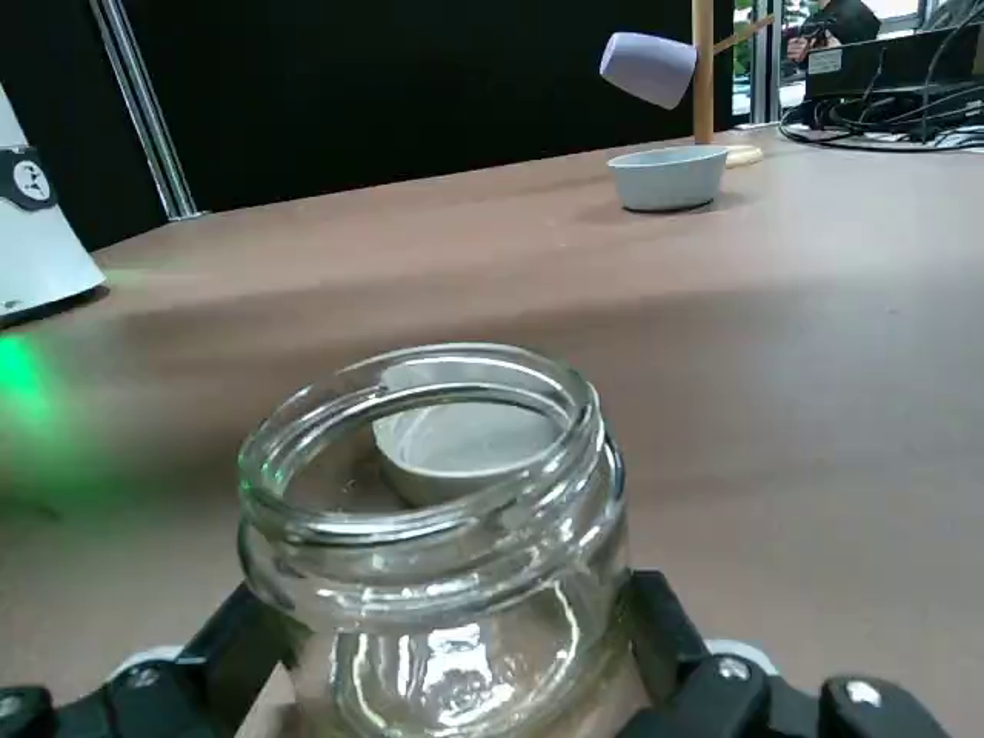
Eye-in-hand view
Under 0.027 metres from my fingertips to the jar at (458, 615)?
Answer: no
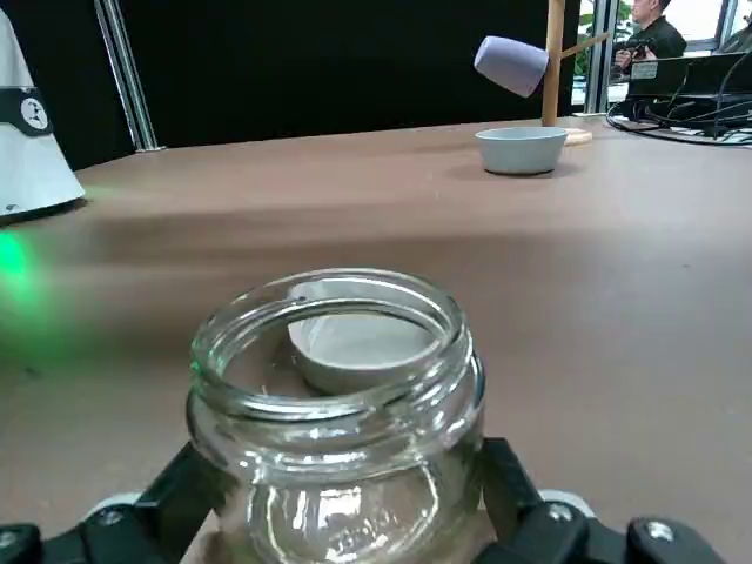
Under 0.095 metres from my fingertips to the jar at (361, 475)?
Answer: yes
